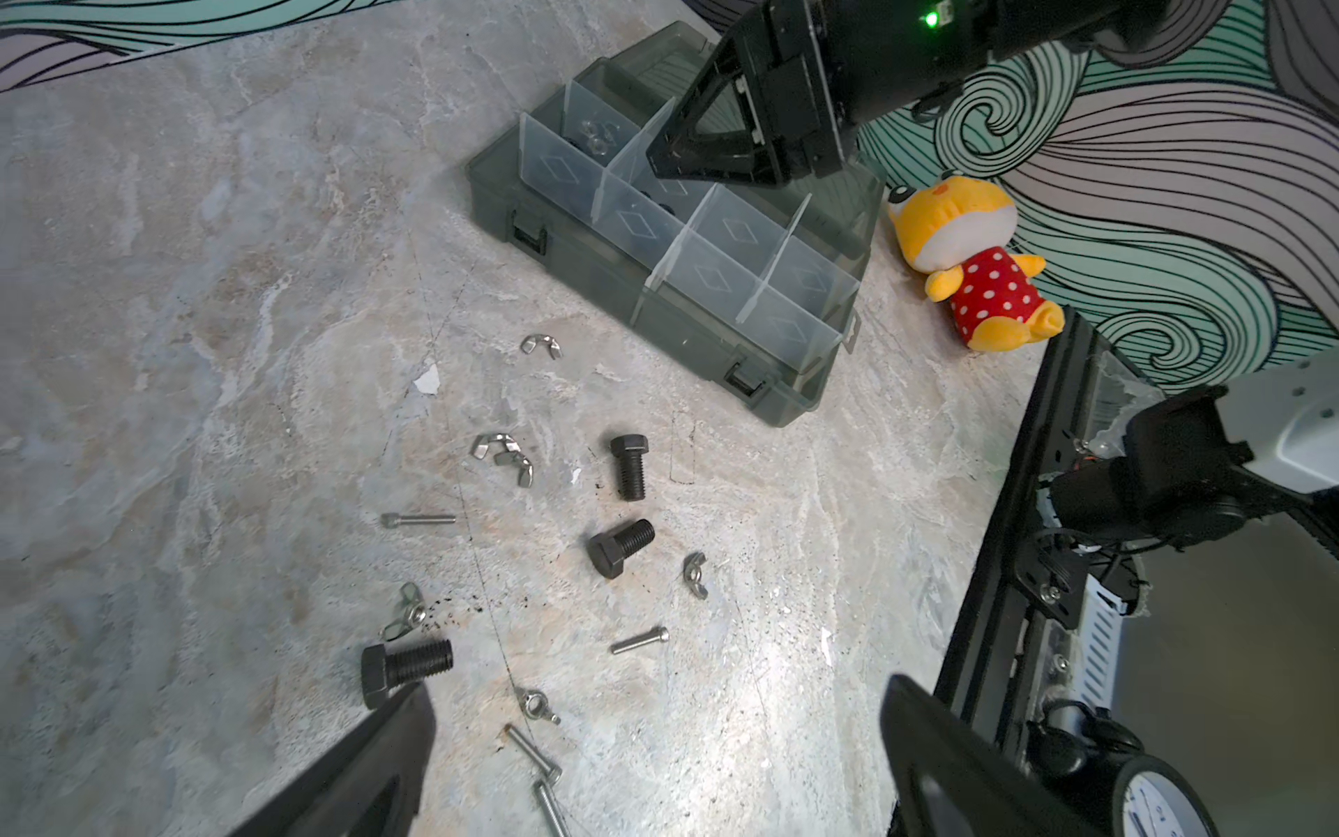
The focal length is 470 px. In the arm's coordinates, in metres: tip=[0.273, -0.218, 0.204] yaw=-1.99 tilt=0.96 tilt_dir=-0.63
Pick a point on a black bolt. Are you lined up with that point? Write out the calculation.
Black bolt: at (388, 669)
Going straight down, the gripper lands at: (563, 681)
Gap right in the picture ≈ -0.088 m
Gap up in the picture ≈ 0.006 m
Picture right, in the arm's axes = (cos(yaw), sin(yaw)) = (cos(-1.99), sin(-1.99)) = (-0.407, -0.913)
Picture up, in the arm's axes = (-sin(yaw), cos(yaw)) = (0.913, -0.407)
Move = gap right × picture right + gap up × picture up = -0.088 × (-0.407, -0.913) + 0.006 × (0.913, -0.407) = (0.041, 0.078) m
Goal = tip + move = (0.273, -0.218) + (0.041, 0.078) = (0.314, -0.140) m
Length of the move = √(0.041² + 0.078²) = 0.088 m
Lined up (within 0.02 m)? 0.088 ≥ 0.02, so no
